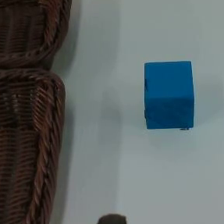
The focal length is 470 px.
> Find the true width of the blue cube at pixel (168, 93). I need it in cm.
Roughly 4.7 cm.
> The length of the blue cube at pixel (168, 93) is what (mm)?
Probably 67 mm.
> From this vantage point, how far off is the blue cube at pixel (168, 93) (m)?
That's 0.453 m.
